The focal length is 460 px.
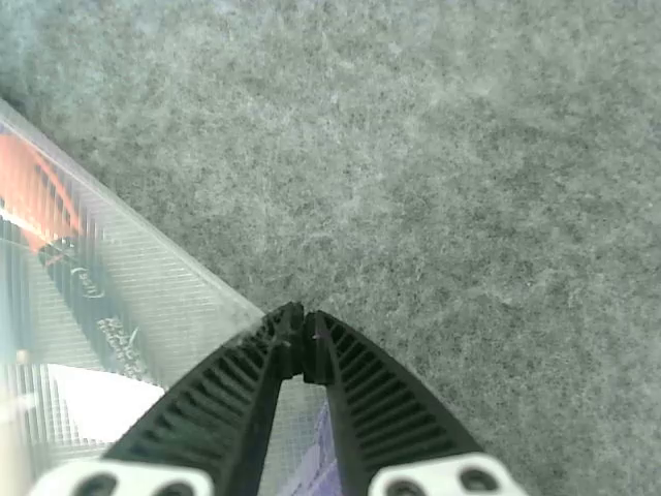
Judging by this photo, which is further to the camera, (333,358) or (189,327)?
(189,327)

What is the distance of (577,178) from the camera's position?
159 mm

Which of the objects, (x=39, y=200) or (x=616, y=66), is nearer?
(x=39, y=200)

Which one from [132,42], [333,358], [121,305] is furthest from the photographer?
[132,42]

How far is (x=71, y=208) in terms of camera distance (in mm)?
141

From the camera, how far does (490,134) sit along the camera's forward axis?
0.525ft

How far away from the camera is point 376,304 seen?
14.8 centimetres

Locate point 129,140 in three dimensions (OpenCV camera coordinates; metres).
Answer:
(-0.069, -0.036, 0.153)

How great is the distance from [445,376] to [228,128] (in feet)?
0.350

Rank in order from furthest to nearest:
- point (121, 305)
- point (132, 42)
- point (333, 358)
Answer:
point (132, 42) > point (121, 305) > point (333, 358)

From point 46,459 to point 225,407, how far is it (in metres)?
0.076

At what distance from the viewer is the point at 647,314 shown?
15.2cm

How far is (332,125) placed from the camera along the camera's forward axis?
0.517ft

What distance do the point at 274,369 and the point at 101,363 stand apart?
5.9cm

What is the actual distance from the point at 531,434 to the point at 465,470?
0.082 m

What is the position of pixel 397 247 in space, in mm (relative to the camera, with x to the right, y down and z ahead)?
(18, 0, 151)

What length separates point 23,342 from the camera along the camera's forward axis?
0.443 feet

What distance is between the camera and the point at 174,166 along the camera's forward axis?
152 millimetres

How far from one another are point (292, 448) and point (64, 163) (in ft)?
0.364

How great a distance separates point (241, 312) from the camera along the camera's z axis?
0.464 ft

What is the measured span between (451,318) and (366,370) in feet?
0.177

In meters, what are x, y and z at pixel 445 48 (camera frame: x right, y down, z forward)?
(0.037, -0.071, 0.165)

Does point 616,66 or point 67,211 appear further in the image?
point 616,66
